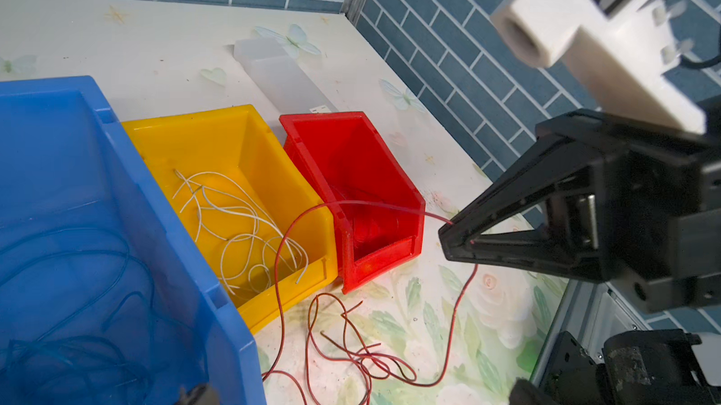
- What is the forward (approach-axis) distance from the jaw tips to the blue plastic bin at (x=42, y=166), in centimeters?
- Approx. 14.2cm.
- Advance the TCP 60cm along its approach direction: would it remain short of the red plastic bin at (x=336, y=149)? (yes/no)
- no
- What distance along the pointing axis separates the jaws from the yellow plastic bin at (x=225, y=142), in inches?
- 9.4in.
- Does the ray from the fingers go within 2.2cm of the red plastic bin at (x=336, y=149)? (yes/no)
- no
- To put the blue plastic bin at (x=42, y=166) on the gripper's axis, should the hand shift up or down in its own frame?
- You'd move up.
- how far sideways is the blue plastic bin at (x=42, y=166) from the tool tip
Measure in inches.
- Around 8.8in left.
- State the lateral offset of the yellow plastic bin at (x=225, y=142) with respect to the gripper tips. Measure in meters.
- I'd say 0.136m left.
